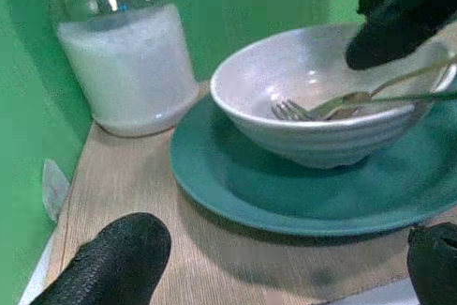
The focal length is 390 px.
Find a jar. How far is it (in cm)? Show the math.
Location: (119, 30)
Edges: (70, 62), (182, 30)
Size in pixels = √((182 - 70)² + (62 - 30)²) = 116 px
Real size ≈ 9.8 cm
Depth = focal length · real size / size in pixels = 390 · 9.8 / 116 = 32.9 cm
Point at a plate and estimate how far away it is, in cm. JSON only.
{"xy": [450, 155], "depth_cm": 25.5}
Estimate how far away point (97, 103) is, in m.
0.340
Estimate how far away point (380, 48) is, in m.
0.219
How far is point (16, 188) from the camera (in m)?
0.250
